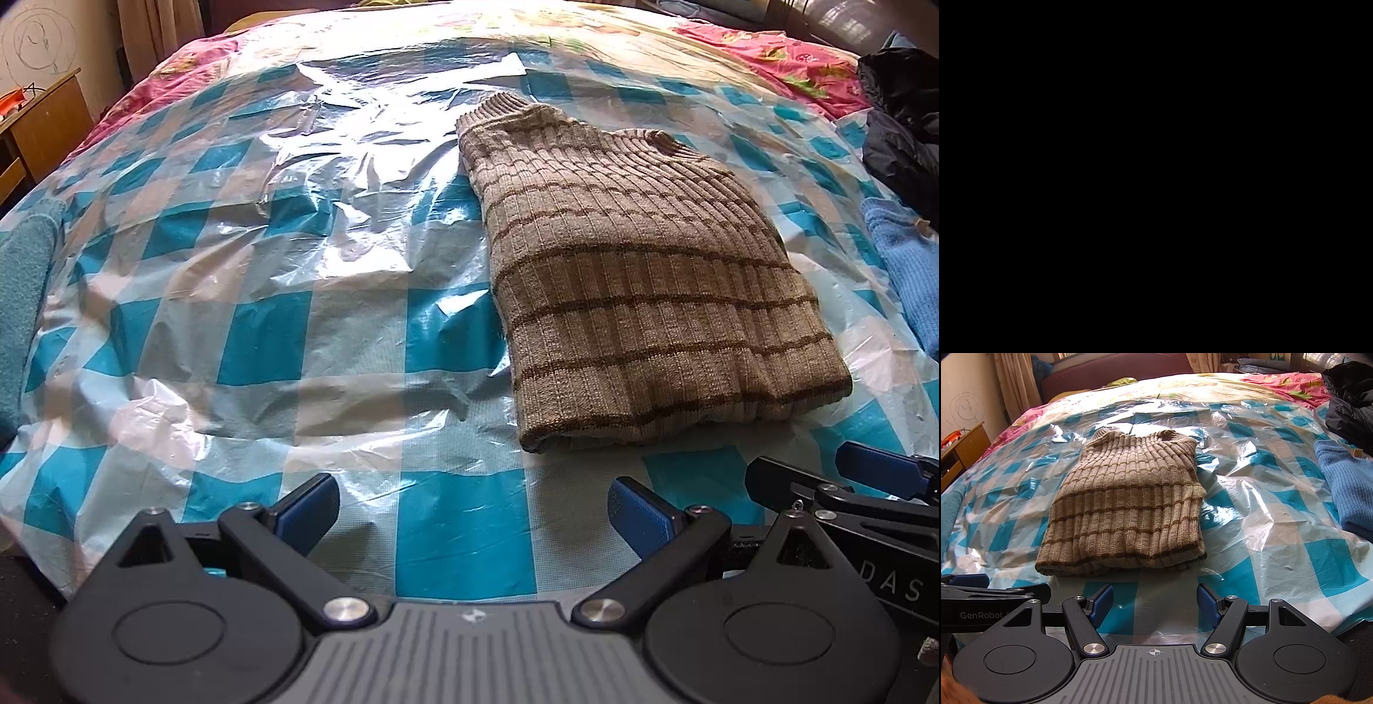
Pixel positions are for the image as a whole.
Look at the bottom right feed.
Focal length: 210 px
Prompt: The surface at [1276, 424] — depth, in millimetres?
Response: 375 millimetres.

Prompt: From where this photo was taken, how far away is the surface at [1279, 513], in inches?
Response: 7.1 inches.

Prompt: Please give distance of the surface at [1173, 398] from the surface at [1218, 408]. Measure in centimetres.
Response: 16.2 centimetres.

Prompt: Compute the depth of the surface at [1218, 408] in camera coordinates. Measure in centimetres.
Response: 48.6 centimetres.

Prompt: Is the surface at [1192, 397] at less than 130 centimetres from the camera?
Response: Yes.

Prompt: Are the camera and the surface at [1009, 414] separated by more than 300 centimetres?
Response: No.

